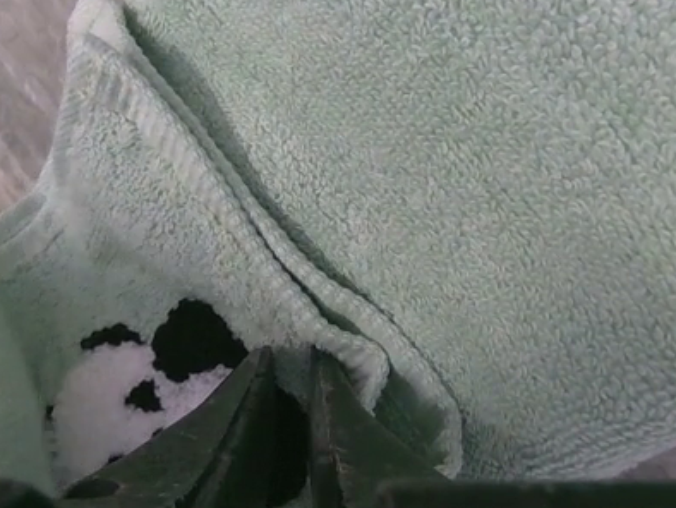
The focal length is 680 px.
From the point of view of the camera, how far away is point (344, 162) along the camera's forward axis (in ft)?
0.389

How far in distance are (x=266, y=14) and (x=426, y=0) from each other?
0.111ft

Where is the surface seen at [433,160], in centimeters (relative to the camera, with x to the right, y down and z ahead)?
(1.5, -1.4, 10.5)

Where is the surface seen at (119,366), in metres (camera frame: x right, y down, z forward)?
(-0.051, 0.026, 0.155)

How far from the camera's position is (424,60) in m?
0.100

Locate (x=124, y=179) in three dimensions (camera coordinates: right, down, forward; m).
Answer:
(-0.048, -0.017, 0.150)

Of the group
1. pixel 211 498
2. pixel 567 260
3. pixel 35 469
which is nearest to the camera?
pixel 211 498

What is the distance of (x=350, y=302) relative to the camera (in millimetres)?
127

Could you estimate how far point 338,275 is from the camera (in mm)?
130

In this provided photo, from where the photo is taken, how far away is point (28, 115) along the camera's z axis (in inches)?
8.44

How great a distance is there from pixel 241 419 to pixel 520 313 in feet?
0.150

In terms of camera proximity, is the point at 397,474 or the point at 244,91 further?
the point at 244,91

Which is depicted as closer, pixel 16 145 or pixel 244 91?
pixel 244 91

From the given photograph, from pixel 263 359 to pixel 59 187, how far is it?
7.1 centimetres

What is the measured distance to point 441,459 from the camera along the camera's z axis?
0.119m

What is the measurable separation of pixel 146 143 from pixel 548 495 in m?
0.127

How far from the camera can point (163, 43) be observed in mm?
142

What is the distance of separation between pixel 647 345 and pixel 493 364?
2.6cm

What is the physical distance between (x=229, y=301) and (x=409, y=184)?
53mm

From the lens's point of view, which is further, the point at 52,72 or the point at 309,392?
the point at 52,72

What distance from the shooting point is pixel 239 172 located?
0.139m

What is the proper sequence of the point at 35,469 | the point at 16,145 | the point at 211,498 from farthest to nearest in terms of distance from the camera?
the point at 16,145 → the point at 35,469 → the point at 211,498

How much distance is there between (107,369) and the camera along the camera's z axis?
6.11 inches
